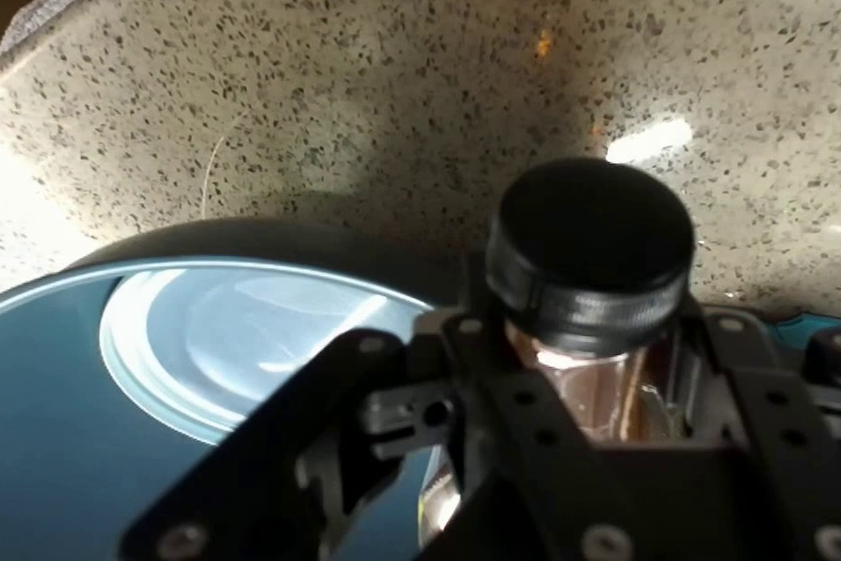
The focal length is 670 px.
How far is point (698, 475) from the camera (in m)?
0.09
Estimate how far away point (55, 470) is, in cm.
32.5
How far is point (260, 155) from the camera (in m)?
0.33
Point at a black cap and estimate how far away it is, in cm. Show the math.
Position in the image: (590, 245)
Opposite edges: (491, 233), (687, 279)
Size in pixels = √((687 - 491)² + (279 - 233)²) = 201 px
Actual size ≈ 3.8 cm
Depth = focal length × actual size / size in pixels = 670 × 3.8 / 201 = 12.7 cm
